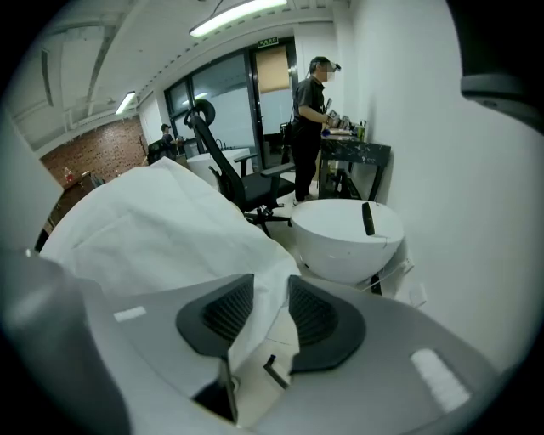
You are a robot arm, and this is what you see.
<question>Camera distance of the spot at (x=378, y=250)? Measure in centimetres.</question>
<answer>around 48.7 cm</answer>
<question>Of the two, the spot at (x=255, y=149) and the spot at (x=359, y=256), which is closest to the camera?</question>
<answer>the spot at (x=359, y=256)</answer>
<question>Of the two, the spot at (x=236, y=153) and the spot at (x=334, y=209), which is closest to the camera?</question>
<answer>the spot at (x=334, y=209)</answer>
